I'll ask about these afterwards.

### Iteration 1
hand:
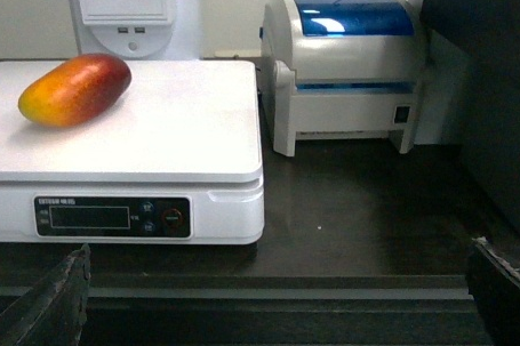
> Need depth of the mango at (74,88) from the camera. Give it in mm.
422

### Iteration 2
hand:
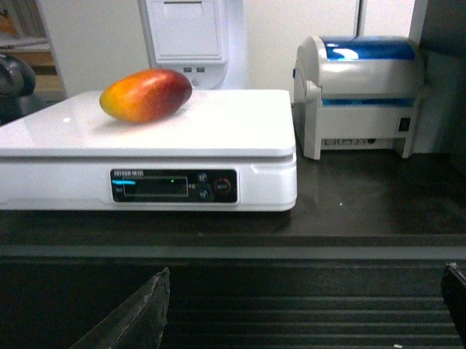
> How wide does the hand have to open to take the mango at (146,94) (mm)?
60
